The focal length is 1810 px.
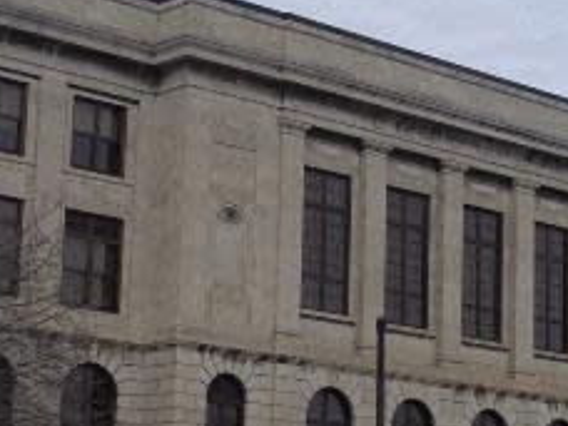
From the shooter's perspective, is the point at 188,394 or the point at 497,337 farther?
the point at 497,337

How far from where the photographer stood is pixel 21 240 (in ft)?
166

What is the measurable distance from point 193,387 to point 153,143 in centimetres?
798

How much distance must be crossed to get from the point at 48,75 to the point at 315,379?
1275 cm

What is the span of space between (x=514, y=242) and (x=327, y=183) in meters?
8.33

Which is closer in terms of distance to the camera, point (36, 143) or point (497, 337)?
point (36, 143)

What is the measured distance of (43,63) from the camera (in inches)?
2121

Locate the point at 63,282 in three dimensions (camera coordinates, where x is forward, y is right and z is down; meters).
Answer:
(53.50, -6.56, 2.08)

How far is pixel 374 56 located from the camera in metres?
60.7

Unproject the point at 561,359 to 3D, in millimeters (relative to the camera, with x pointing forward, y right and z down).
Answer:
(65607, 9980, 5292)

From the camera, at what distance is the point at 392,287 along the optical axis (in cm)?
6058

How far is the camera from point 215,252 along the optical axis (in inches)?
2174

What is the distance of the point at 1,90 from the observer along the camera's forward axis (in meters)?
53.2

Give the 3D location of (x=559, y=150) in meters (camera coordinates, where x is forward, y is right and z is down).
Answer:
(65.76, 9.91, -2.24)

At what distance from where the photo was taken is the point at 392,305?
60.4 meters

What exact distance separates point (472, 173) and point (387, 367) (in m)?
8.37

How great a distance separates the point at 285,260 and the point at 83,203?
6854mm

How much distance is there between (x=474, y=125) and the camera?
63.0 meters

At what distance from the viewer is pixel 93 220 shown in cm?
5492

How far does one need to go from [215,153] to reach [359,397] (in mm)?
9344
